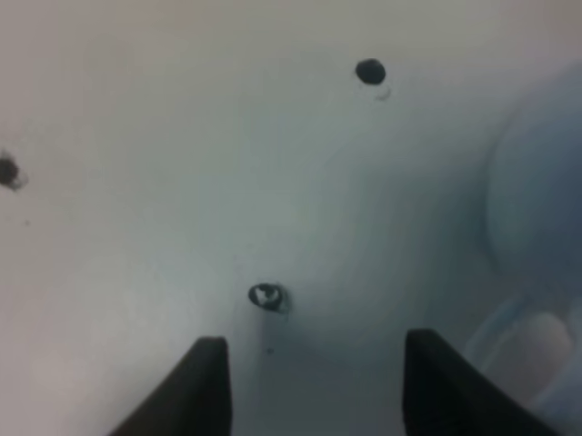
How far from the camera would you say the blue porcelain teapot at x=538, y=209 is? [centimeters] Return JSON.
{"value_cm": 16.4}
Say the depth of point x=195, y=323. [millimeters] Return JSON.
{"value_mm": 158}
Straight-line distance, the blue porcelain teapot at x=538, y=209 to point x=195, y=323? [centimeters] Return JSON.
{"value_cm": 10.5}
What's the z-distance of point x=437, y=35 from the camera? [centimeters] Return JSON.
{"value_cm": 16.8}
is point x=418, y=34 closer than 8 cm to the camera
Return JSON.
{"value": false}
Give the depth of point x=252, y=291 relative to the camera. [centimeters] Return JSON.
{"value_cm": 15.9}
